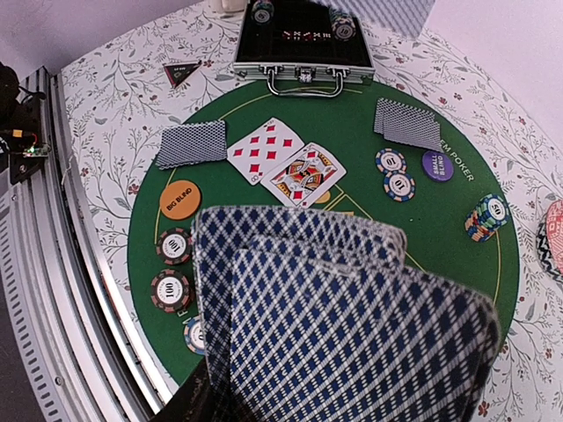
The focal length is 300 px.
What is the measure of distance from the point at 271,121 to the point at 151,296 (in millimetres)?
252

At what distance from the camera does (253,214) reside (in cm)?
7.1

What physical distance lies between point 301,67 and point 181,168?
0.211 m

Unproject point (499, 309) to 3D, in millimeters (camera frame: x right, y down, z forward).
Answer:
(255, 119, 276)

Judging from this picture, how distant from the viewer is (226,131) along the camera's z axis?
1.209 ft

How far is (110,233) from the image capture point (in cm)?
31.1

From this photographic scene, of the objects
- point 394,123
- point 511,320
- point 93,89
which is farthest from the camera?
point 93,89

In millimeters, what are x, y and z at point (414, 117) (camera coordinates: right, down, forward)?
(184, -128, 379)

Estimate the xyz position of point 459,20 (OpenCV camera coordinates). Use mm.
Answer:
(349, -371, 438)

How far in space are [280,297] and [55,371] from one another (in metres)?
0.352

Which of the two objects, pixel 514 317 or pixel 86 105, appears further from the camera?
pixel 86 105

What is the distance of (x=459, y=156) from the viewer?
361 mm

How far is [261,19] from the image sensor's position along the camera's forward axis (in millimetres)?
456

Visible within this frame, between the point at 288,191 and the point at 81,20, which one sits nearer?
the point at 288,191

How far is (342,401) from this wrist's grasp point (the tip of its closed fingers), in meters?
0.043

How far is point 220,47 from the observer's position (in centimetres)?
45.1

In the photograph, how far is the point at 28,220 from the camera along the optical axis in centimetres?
31.2

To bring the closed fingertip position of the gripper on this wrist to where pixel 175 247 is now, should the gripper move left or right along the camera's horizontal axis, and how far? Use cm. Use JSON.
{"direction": "left", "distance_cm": 11.2}

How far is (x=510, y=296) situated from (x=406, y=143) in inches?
9.31

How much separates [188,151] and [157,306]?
7.45 inches

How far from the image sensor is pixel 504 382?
240 mm

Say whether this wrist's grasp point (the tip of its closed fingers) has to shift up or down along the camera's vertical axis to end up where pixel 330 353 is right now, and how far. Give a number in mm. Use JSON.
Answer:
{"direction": "up", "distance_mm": 23}

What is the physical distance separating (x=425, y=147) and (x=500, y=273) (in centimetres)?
18.8

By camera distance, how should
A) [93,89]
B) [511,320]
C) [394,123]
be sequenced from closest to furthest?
1. [511,320]
2. [394,123]
3. [93,89]

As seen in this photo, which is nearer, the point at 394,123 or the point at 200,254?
the point at 200,254

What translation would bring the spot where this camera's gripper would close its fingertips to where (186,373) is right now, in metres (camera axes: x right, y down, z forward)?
(-0.095, 0.108, 0.158)

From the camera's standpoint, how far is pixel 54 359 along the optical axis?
242 millimetres
